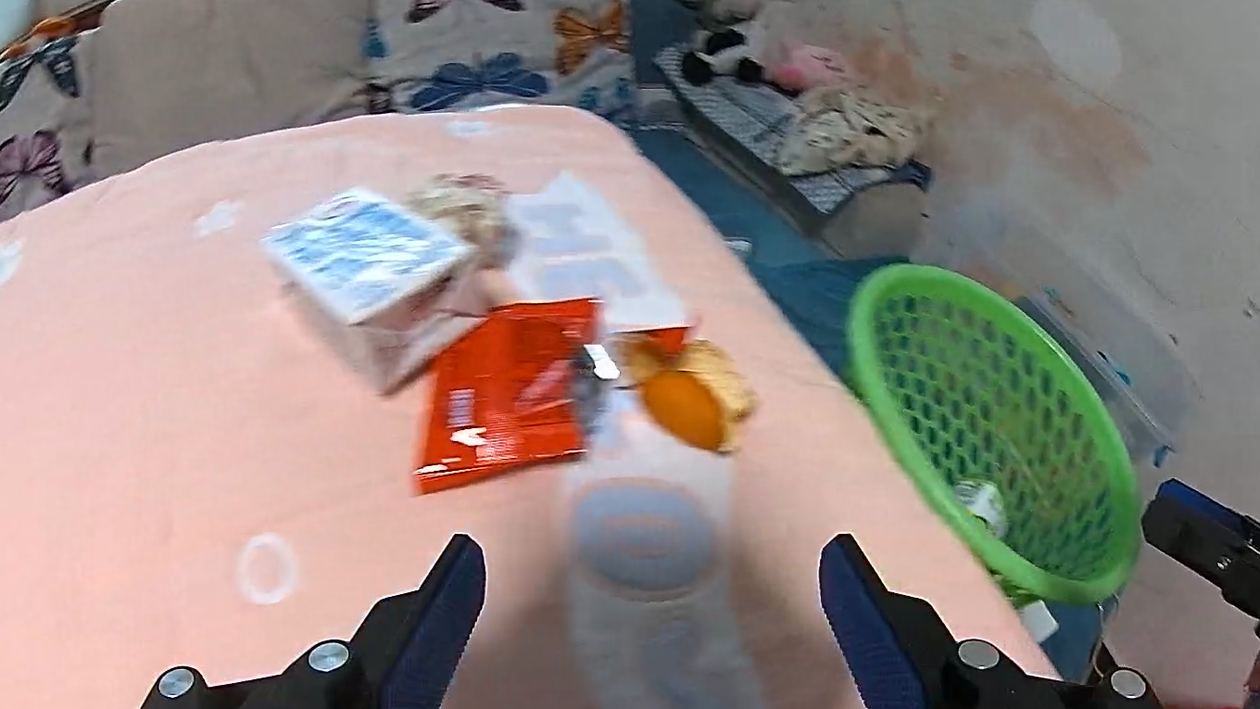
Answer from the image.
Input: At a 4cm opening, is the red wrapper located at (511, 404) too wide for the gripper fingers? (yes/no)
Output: yes
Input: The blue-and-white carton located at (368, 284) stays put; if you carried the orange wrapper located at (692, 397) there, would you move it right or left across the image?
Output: left
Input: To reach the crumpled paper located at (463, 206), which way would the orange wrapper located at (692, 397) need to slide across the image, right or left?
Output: left
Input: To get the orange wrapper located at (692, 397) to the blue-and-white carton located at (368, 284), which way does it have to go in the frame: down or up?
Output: up
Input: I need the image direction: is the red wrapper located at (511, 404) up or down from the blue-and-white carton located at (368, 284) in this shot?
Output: down
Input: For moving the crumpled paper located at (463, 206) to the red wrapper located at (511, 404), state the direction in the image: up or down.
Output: down
